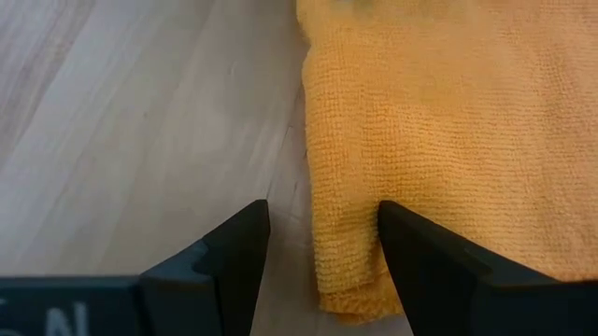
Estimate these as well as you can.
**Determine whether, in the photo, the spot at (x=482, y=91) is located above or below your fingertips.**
above

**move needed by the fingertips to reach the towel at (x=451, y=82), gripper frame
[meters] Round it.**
right: 0.05; up: 0.05; forward: 0.03

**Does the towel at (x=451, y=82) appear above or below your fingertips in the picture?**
above

